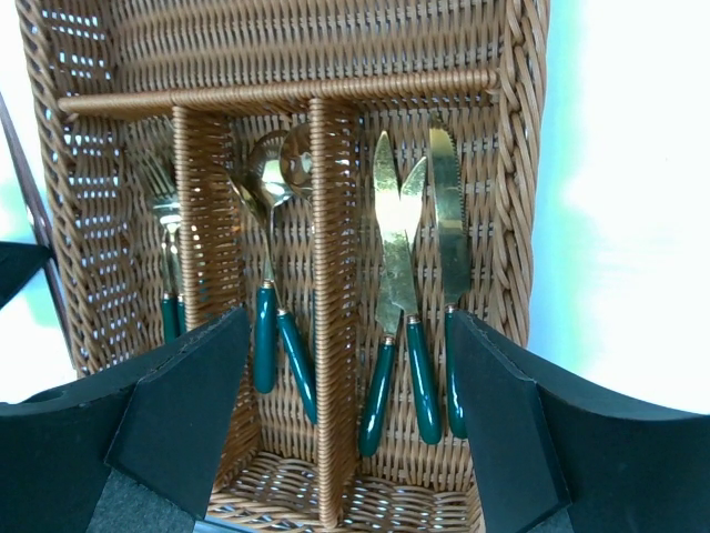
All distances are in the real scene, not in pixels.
How far would I have to move to get from the point at (386, 138) to the point at (544, 251) in a straight line? Round it.
11cm
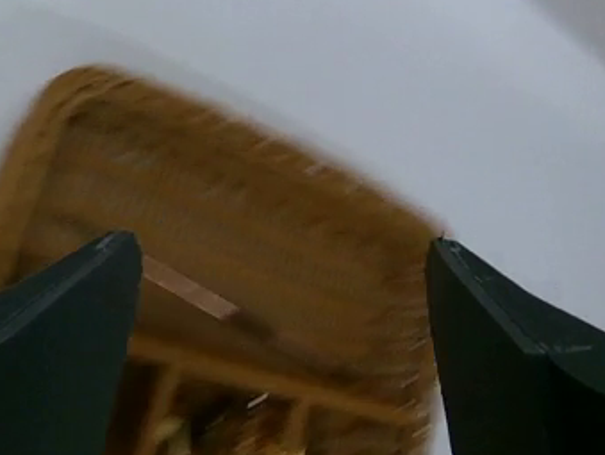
How far would I have to move to get from the point at (225, 416) to the point at (24, 54) in a straight line? Round it.
23cm
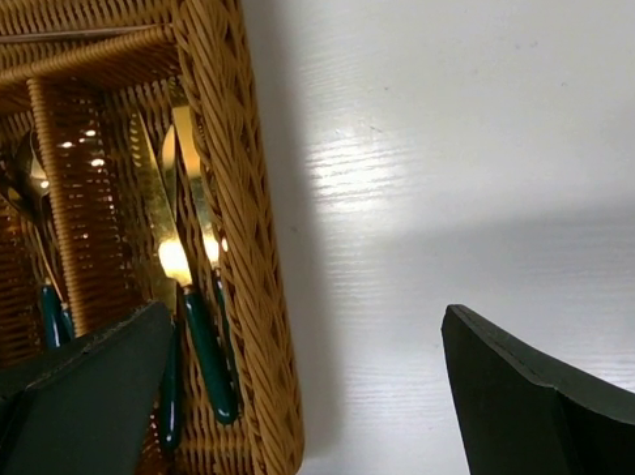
How far would I have to move to get from the point at (73, 116) to the point at (76, 469) in a straight line? Round it.
24cm
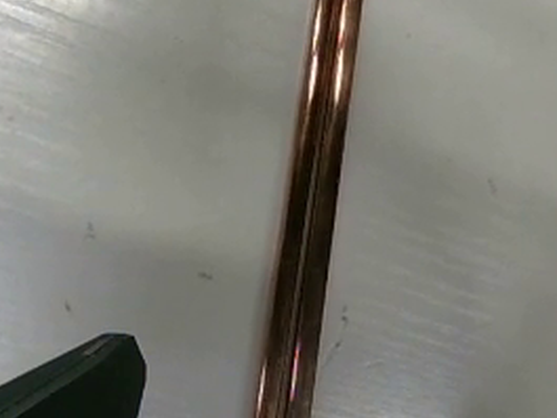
How far would I have to move to get from the point at (175, 24) to the point at (162, 164) in a straight line? Round it.
3cm
